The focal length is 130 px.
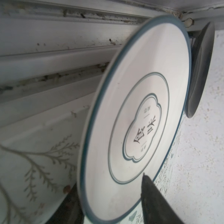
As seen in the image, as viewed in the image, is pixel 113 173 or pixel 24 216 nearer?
pixel 24 216

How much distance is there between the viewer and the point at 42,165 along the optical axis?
0.070 m

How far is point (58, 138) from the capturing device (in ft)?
0.238

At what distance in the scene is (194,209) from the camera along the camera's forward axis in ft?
1.431

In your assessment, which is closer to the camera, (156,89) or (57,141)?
(57,141)

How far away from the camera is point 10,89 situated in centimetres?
7.0

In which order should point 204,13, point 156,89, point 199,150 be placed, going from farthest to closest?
point 199,150 > point 204,13 > point 156,89

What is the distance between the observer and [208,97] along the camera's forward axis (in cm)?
28.9

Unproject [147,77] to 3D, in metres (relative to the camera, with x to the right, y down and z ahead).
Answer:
(0.028, -0.026, 0.097)

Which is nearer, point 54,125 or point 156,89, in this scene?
point 54,125

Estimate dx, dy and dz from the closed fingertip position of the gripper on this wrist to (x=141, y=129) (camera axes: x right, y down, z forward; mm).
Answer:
(29, -34, 30)

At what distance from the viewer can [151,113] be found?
130 millimetres

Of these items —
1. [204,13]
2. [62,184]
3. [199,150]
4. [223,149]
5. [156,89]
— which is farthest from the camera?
[199,150]

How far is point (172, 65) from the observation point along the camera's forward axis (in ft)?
0.397

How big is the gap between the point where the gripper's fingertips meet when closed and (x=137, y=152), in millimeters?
49

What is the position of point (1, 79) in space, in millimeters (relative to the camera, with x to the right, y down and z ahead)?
(-54, -15, 62)

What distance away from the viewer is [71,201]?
0.068 meters

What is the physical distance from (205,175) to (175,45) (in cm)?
40.6

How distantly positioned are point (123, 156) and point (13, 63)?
0.312 ft

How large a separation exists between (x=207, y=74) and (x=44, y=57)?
327mm

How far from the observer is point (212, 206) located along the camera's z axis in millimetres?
383

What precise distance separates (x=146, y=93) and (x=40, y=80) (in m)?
0.079

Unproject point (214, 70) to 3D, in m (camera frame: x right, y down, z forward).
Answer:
(0.220, -0.083, 0.264)

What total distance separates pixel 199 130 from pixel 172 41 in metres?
0.308

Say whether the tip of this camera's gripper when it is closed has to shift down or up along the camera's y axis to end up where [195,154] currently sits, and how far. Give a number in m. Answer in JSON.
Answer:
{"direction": "down", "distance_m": 0.067}

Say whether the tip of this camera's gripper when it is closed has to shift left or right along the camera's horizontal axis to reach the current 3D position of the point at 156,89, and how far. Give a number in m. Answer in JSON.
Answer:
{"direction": "right", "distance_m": 0.042}

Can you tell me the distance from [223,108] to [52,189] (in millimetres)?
353
